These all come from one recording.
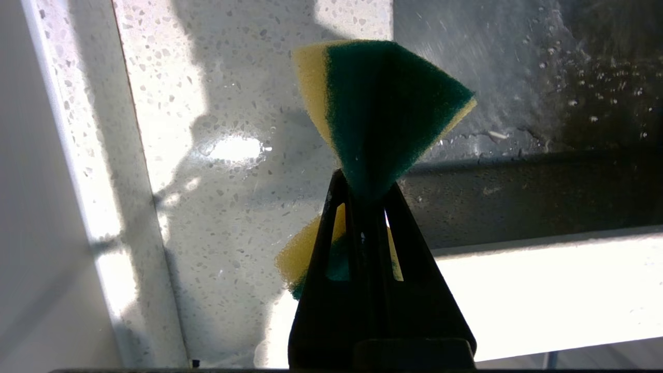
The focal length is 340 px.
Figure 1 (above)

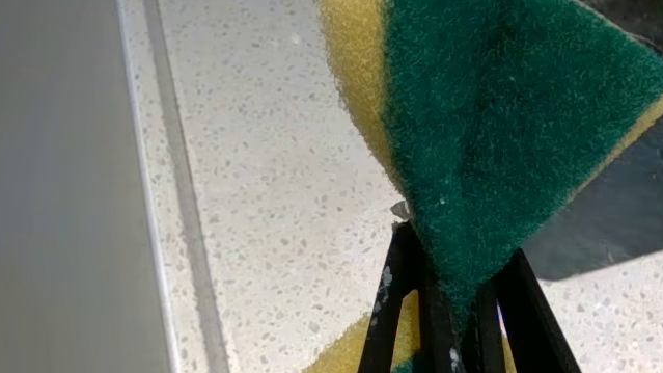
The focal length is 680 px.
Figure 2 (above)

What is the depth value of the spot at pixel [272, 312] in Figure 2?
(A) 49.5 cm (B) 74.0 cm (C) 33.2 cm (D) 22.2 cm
C

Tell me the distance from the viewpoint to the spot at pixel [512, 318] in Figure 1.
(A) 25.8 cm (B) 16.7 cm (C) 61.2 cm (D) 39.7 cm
A

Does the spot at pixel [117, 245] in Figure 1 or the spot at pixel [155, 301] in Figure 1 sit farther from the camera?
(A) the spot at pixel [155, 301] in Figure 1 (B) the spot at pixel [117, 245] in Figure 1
A

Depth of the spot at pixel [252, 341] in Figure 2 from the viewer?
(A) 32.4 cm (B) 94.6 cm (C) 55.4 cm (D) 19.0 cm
A

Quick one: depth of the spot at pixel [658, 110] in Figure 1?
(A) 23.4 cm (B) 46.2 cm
B

